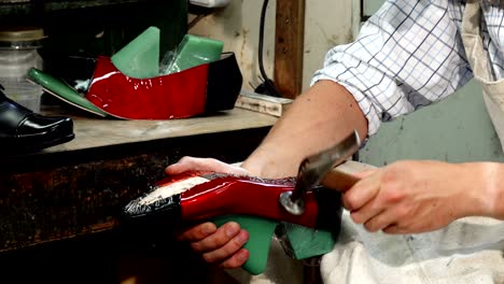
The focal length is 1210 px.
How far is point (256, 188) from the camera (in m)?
1.424
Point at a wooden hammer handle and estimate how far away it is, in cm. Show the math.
Position in the image: (339, 180)
Edges: (322, 180), (358, 181)
Size in pixels = √((358 − 322)² + (181 − 180)²) = 36 px
Physical size ≈ 4.1 cm
Depth = focal length × physical size / size in pixels = 1210 × 4.1 / 36 = 137.8 cm
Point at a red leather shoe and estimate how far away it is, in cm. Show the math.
Position in the image: (233, 200)
Edges: (129, 202), (340, 204)
Size in pixels = √((340 − 129)² + (204 − 202)²) = 211 px
Physical size ≈ 24.8 cm
Depth = focal length × physical size / size in pixels = 1210 × 24.8 / 211 = 142.2 cm
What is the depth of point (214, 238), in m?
1.464
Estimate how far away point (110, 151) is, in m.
2.045
